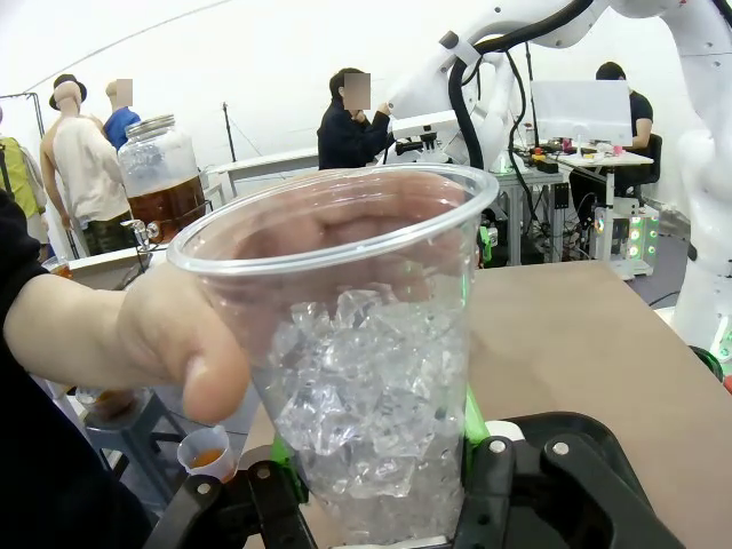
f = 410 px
- The surface at (257,143) is how far from the camera (m)? Digits only.
= 3.66
- Need depth of the surface at (635,352) from the camera. Use m. Digits only.
= 0.48
- If I'm looking through this camera, how far away is the surface at (316,25) (m)? Digits only.
= 3.16
- How far into the scene is the surface at (108,76), counting from the camera (m)? Digits only.
= 3.13
- What's the 3D distance the surface at (635,352) to the surface at (546,333) (m)? Digits only.
= 0.13
- How much distance separates the camera from the surface at (683,264) (m)? Digits only.
= 2.54
